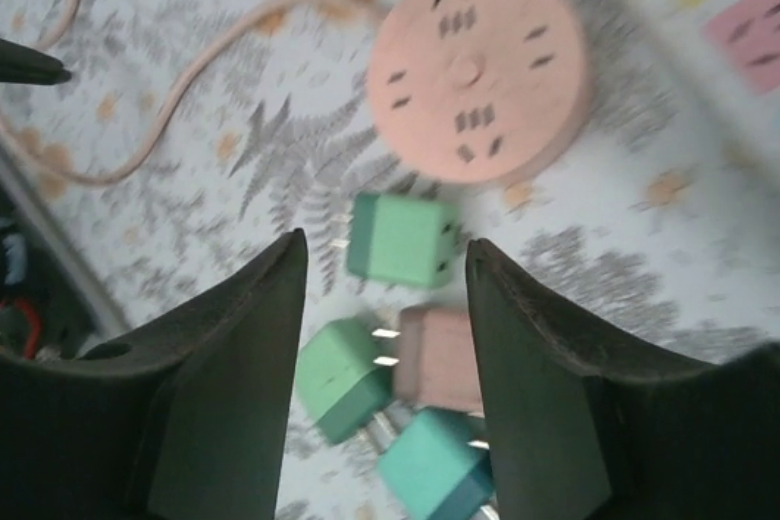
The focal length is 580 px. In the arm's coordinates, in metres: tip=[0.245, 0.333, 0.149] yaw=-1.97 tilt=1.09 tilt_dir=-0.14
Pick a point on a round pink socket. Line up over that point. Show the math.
Round pink socket: at (478, 68)
Spot straight below the gripper: (515, 259)
Error right in the image ≈ -0.005 m
Error up in the image ≈ 0.081 m
Image right, in the arm's axes = (cos(yaw), sin(yaw)) = (cos(-1.97), sin(-1.97)) = (-0.389, -0.921)
Image up, in the arm's axes = (-sin(yaw), cos(yaw)) = (0.921, -0.389)
Move = error right * image right + error up * image up = -0.005 * (-0.389, -0.921) + 0.081 * (0.921, -0.389) = (0.077, -0.027) m
Goal = tip + move = (0.245, 0.333) + (0.077, -0.027) = (0.322, 0.306) m
Distance to move = sqrt(0.077^2 + (-0.027)^2) = 0.082 m
Lined up before the move (within 0.02 m)? 0.082 >= 0.02, so no
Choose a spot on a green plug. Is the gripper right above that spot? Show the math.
Green plug: at (406, 241)
Spot straight below the gripper: (515, 259)
Error right in the image ≈ -0.042 m
Error up in the image ≈ 0.008 m
Image right, in the arm's axes = (cos(yaw), sin(yaw)) = (cos(-1.97), sin(-1.97)) = (-0.389, -0.921)
Image up, in the arm's axes = (-sin(yaw), cos(yaw)) = (0.921, -0.389)
Move = error right * image right + error up * image up = -0.042 * (-0.389, -0.921) + 0.008 * (0.921, -0.389) = (0.024, 0.036) m
Goal = tip + move = (0.245, 0.333) + (0.024, 0.036) = (0.269, 0.369) m
Distance to move = sqrt(0.024^2 + 0.036^2) = 0.043 m
Lined up (within 0.02 m)? 0.043 >= 0.02, so no
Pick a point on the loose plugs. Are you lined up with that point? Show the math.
Loose plugs: at (406, 392)
Spot straight below the gripper: (515, 259)
Error right in the image ≈ -0.044 m
Error up in the image ≈ -0.059 m
Image right, in the arm's axes = (cos(yaw), sin(yaw)) = (cos(-1.97), sin(-1.97)) = (-0.389, -0.921)
Image up, in the arm's axes = (-sin(yaw), cos(yaw)) = (0.921, -0.389)
Move = error right * image right + error up * image up = -0.044 * (-0.389, -0.921) + (-0.059) * (0.921, -0.389) = (-0.037, 0.063) m
Goal = tip + move = (0.245, 0.333) + (-0.037, 0.063) = (0.208, 0.396) m
Distance to move = sqrt((-0.037)^2 + 0.063^2) = 0.073 m
Lined up (within 0.02 m)? 0.073 >= 0.02, so no
